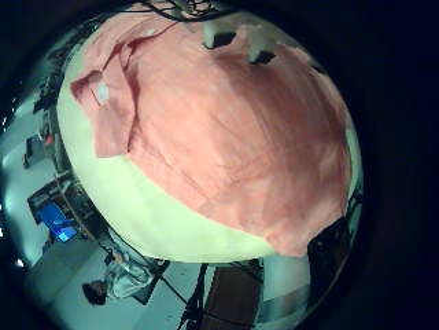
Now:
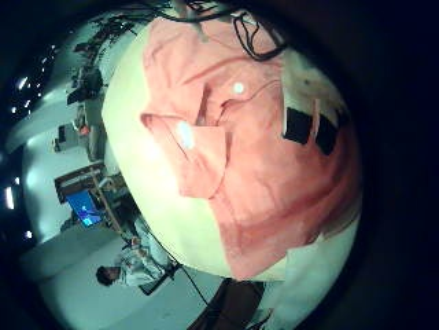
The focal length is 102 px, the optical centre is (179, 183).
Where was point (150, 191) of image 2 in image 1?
[85, 162]
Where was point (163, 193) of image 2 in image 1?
[92, 153]
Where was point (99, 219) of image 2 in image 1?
[74, 232]
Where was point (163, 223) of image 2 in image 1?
[106, 202]
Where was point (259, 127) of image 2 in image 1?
moved
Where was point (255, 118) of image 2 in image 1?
moved
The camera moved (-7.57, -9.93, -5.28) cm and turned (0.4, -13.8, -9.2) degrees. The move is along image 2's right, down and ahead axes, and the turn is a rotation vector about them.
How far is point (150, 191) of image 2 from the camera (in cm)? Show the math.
Match in image 1: (85, 162)
Lens distortion: too large to triangulate
Estimated depth ≈ 27.9 cm
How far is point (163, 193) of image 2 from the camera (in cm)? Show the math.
Match in image 1: (92, 153)
Lens distortion: too large to triangulate
Estimated depth ≈ 23.8 cm
